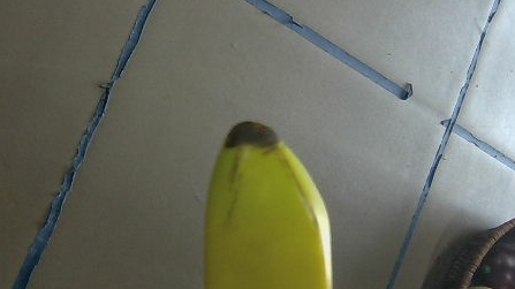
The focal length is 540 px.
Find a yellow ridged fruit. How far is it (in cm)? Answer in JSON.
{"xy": [266, 249], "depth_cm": 13.2}
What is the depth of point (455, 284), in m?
0.61
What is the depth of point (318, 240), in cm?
13.3
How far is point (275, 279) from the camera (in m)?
0.13
